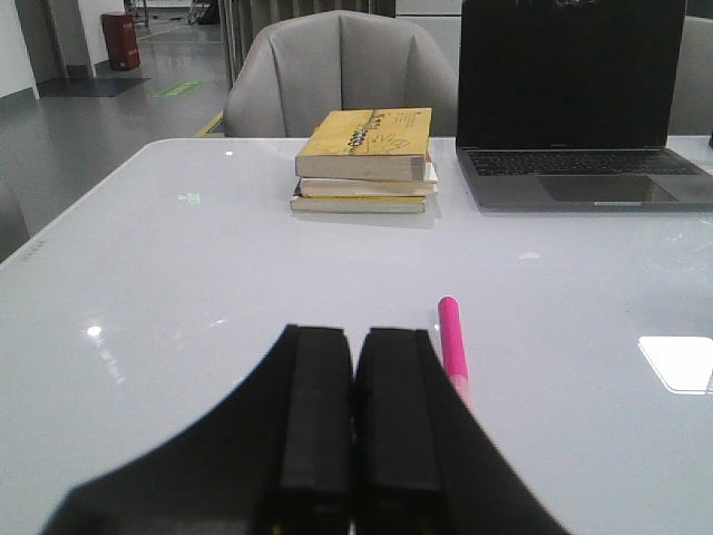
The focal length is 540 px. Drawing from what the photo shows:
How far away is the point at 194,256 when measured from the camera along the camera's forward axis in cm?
53.0

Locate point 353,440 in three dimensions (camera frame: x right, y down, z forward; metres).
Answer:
(-0.001, 0.033, 0.090)

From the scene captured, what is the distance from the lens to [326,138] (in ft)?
2.171

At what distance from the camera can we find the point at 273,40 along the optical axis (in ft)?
3.588

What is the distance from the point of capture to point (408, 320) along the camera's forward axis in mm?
431

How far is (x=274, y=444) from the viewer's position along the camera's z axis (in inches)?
2.94

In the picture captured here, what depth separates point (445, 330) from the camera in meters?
0.397

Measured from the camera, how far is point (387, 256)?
52.5cm

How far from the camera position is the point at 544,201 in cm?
61.7

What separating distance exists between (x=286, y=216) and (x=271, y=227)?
0.105ft

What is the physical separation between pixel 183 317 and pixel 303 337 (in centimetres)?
35.7

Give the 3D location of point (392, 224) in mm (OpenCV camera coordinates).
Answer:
(38, -20, 591)

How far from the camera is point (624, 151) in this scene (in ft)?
2.534

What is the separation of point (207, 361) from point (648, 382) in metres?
0.300

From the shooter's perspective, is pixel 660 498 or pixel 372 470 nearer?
pixel 372 470

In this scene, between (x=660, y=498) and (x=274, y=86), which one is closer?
(x=660, y=498)

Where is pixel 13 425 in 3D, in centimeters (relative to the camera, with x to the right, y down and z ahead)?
(-21.0, 11.2, 33.7)

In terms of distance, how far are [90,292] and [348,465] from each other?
0.460 metres

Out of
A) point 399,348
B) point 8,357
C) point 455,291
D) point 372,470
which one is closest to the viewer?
point 372,470

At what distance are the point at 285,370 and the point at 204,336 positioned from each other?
0.340m

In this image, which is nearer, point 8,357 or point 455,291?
point 8,357

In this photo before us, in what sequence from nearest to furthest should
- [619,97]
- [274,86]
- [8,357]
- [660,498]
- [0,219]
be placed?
[660,498] → [8,357] → [0,219] → [619,97] → [274,86]

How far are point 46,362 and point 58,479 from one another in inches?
4.53
